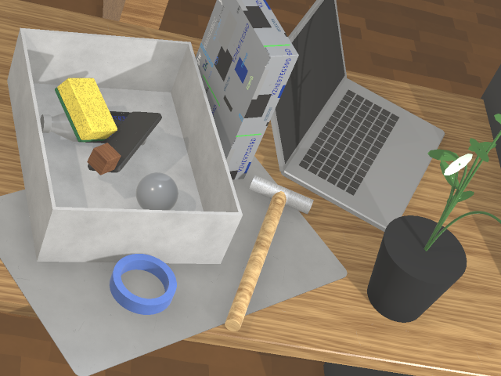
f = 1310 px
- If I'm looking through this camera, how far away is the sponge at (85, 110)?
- Roughly 2.11 meters.
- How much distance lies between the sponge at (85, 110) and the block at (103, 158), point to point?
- Roughly 0.11 meters.
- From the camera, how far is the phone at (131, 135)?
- Roughly 2.14 meters.
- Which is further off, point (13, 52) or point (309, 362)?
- Point (309, 362).
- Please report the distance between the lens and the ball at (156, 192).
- Roughly 2.09 meters.
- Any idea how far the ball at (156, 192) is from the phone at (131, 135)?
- Roughly 0.11 meters.
